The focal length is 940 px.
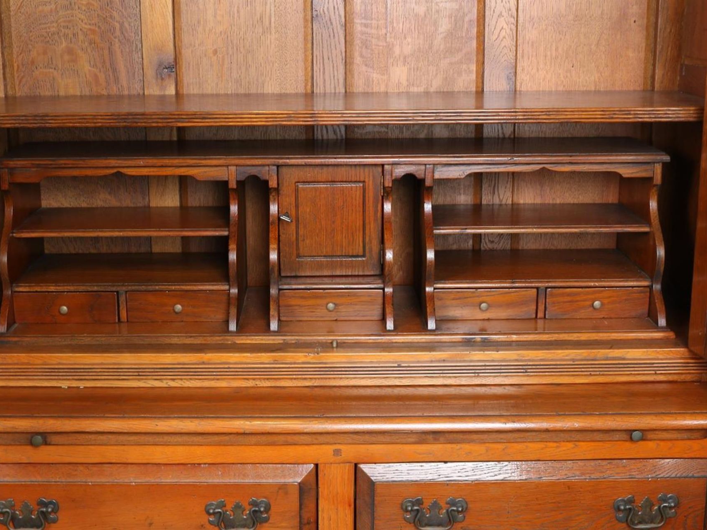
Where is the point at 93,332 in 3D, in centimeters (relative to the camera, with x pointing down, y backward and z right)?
(18, -254, -70)

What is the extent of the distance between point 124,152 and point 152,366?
23.5 inches

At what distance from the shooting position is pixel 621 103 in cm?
251

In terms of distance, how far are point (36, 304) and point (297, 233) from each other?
75cm

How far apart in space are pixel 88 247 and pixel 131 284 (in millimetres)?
395

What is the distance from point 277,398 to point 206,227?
513mm

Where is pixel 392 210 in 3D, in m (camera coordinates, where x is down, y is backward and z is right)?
(-0.16, -2.79, 0.12)

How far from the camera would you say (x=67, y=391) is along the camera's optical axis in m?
2.43

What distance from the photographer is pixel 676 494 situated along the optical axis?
7.68ft

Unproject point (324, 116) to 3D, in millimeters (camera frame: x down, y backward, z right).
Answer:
(-376, -2392, -74)

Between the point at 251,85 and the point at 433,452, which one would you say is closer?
the point at 433,452

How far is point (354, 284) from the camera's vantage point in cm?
258

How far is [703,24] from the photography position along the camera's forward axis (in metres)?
2.65

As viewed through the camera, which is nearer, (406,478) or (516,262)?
(406,478)

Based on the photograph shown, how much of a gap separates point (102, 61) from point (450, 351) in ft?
4.45

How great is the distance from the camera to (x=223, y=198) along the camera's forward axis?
114 inches

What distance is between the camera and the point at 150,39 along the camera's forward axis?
2798 millimetres

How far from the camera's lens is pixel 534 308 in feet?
8.62

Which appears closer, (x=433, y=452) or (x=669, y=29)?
(x=433, y=452)

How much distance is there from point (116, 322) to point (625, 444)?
4.55 feet

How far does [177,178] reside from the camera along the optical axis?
113 inches
